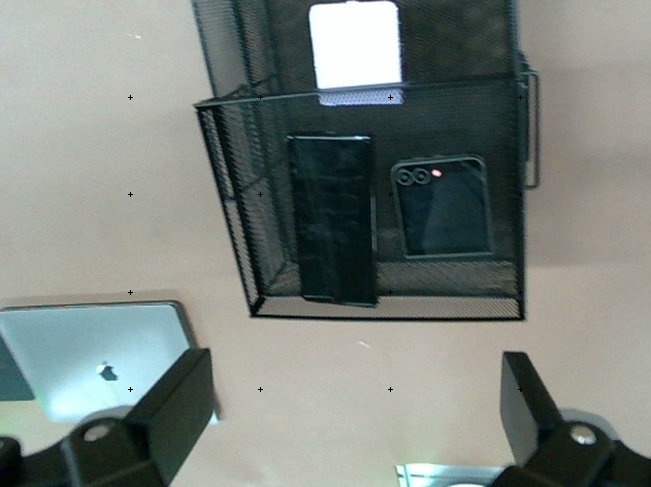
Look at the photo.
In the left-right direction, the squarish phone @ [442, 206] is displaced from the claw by 5.1 centimeters right.
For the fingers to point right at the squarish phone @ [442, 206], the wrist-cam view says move up.
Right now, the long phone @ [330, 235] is 25.6 centimeters from the gripper tips.
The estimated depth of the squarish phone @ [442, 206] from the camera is 38.7 centimeters.
